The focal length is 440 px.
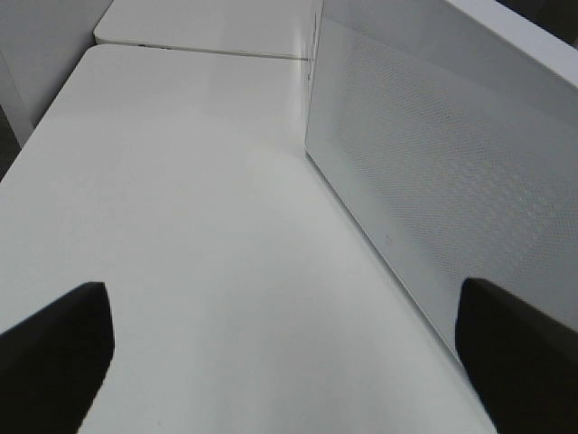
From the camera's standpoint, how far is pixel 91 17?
70.5 cm

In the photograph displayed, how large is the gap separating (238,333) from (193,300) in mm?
53

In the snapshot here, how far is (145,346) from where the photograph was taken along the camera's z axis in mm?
379

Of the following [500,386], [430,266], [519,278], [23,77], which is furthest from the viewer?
[23,77]

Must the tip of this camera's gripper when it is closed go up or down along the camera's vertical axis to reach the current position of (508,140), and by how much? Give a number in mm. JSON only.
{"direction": "up", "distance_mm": 66}

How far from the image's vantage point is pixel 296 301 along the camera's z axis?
416 millimetres

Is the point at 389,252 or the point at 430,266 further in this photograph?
the point at 389,252

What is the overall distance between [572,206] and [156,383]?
1.044ft

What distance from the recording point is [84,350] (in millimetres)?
105

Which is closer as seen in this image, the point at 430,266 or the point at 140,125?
the point at 430,266

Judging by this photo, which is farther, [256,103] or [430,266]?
[256,103]

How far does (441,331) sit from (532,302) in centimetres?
12.5

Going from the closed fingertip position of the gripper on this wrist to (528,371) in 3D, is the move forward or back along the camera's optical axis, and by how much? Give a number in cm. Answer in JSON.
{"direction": "back", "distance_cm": 3.0}

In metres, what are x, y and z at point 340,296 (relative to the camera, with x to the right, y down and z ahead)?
(0.051, 0.093, 0.423)

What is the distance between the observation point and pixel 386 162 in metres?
0.40

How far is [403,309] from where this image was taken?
41.7cm

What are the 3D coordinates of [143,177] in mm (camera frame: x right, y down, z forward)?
(-166, -23, 513)

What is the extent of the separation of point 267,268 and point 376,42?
228 millimetres

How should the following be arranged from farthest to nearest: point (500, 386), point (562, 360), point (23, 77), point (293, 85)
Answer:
1. point (293, 85)
2. point (23, 77)
3. point (500, 386)
4. point (562, 360)

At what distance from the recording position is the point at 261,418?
0.35 meters

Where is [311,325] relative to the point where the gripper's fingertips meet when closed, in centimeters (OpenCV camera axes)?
(2.1, 8.3, 28.0)

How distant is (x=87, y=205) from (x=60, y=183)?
1.94 inches

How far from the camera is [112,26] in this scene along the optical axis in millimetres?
729

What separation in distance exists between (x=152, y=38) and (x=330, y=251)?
479mm

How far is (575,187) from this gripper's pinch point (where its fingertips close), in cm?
19.9

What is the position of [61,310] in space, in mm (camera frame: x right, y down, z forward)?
(-49, 25, 99)

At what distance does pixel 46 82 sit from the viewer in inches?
23.63
